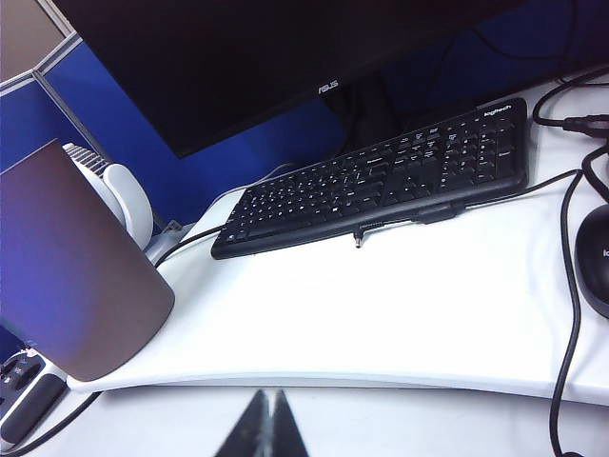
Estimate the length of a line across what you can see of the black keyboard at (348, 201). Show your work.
Real span ≈ 42.7 cm
Opposite edges: (212, 248), (523, 142)
Apparent span = sqrt((523 - 212)^2 + (248 - 142)^2) = 329 px
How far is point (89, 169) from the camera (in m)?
0.763
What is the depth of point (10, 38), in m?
1.875
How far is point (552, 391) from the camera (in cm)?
25.9
